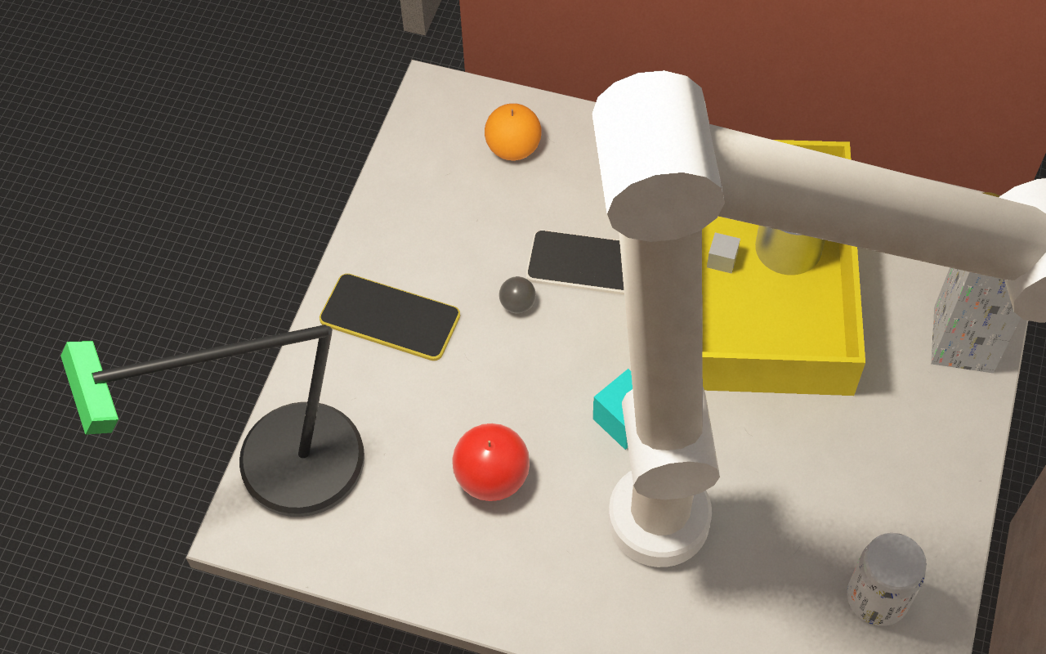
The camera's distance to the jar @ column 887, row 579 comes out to 1.5 m.
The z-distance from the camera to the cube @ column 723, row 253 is 1.8 m.
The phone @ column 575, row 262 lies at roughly 1.8 m from the camera.
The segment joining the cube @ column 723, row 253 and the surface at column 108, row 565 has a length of 1.3 m.
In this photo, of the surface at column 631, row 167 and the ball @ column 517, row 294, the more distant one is the ball @ column 517, row 294.
